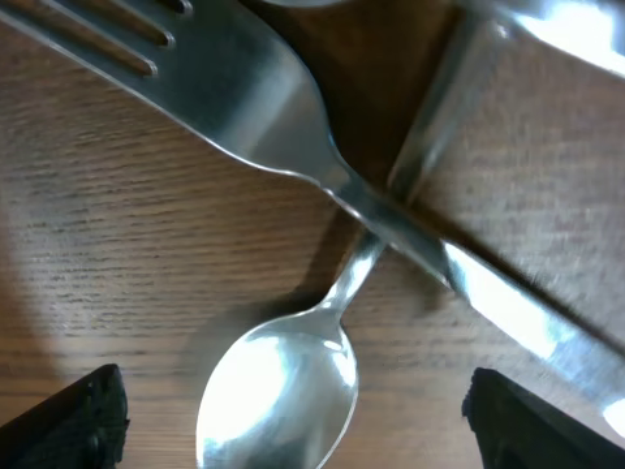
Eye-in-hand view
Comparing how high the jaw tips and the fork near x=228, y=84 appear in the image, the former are lower.
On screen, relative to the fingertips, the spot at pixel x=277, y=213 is higher.
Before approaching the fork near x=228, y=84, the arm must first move 1.3 cm left and 6.3 cm up.
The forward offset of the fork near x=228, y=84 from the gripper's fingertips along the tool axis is 1.8 cm.
